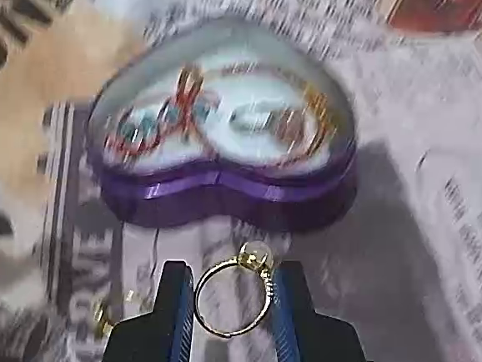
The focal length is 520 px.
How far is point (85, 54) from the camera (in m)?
0.251
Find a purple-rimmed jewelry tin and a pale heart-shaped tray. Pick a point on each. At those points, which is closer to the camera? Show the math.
Purple-rimmed jewelry tin: at (182, 193), depth ≈ 18.2 cm
Pale heart-shaped tray: at (223, 118), depth ≈ 20.2 cm
Compare the depths: 18.2 < 20.2
Closer to the camera: purple-rimmed jewelry tin
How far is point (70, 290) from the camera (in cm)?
17.5
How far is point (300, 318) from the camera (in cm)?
9.7
